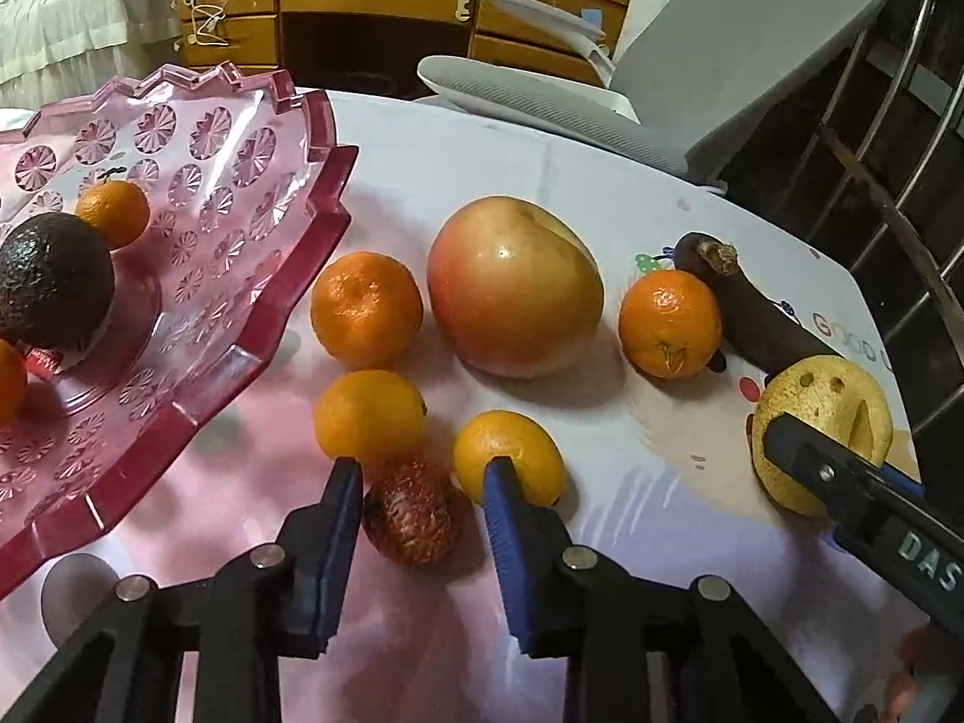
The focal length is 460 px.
From this photo, how wide is the apple located at x=514, y=287? No need to be exact. Tell me briefly. Answer: roughly 0.06 meters
